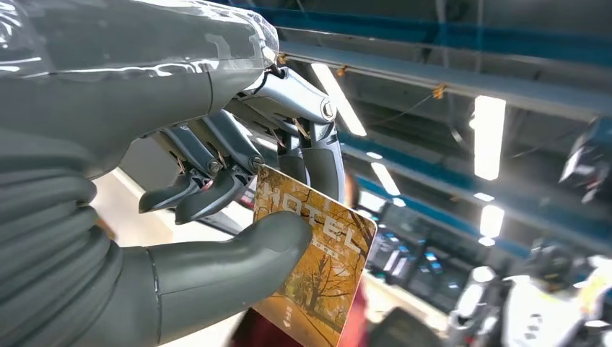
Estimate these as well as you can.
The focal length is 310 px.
From the viewpoint of this shot, is the spot at pixel [581, 330] under 560 mm away? (yes/no) No.
